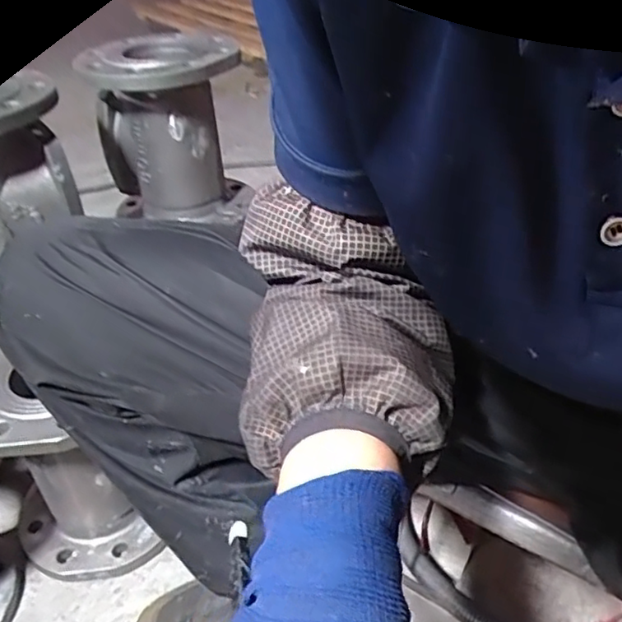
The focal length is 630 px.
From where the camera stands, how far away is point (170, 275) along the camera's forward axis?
0.433 metres

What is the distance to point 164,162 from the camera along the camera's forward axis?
771 millimetres

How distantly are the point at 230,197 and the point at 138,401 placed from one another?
1.648 ft

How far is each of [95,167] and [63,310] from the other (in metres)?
1.048

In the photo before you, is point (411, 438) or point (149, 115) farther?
point (149, 115)

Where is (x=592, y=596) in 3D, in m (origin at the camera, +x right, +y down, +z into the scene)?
(0.287, 0.291, 0.641)

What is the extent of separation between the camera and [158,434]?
1.480ft

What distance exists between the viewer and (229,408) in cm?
42.7

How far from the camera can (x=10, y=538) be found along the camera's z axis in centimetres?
77.5

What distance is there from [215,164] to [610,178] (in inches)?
25.34

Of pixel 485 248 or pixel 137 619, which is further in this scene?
pixel 137 619

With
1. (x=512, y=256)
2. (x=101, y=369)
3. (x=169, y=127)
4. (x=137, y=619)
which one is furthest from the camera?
(x=169, y=127)

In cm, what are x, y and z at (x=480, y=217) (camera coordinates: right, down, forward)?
(6.5, -3.6, 24.2)

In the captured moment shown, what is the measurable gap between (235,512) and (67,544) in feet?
1.105

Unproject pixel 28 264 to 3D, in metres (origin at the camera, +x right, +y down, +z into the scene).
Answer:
(-0.190, -0.031, 0.424)

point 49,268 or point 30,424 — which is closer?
point 49,268

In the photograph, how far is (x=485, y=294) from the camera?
0.877 feet

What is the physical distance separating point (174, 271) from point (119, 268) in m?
0.037

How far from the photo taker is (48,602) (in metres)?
0.682

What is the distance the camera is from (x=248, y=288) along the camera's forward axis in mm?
439

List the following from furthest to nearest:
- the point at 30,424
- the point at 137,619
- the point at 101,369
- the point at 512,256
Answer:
the point at 137,619, the point at 30,424, the point at 101,369, the point at 512,256

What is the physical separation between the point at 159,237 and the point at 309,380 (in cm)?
21.7

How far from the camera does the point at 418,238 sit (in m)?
0.267
